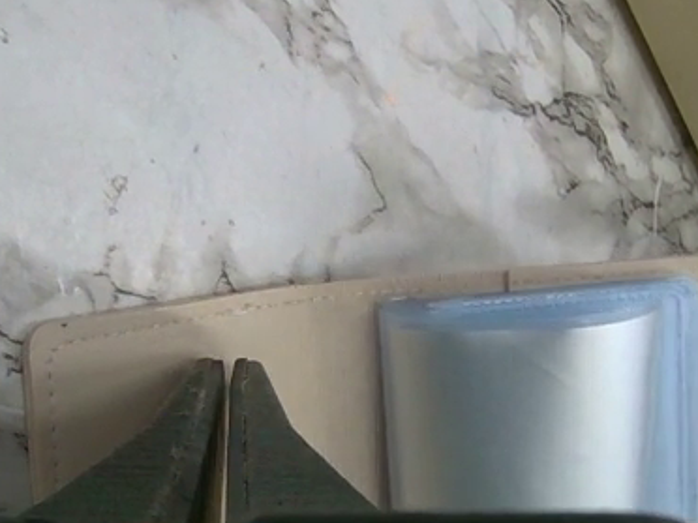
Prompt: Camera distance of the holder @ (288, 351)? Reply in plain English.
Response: The holder @ (288, 351) sits 17cm from the camera.

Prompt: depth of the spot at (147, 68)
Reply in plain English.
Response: Along the camera's viewing axis, the spot at (147, 68) is 14cm out.

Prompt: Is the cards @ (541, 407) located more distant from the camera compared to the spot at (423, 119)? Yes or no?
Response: no

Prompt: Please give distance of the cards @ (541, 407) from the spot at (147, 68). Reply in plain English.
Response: The 3D distance between the cards @ (541, 407) and the spot at (147, 68) comes to 10cm.

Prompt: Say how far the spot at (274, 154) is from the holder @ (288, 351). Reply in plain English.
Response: Straight-line distance, the spot at (274, 154) to the holder @ (288, 351): 4cm.

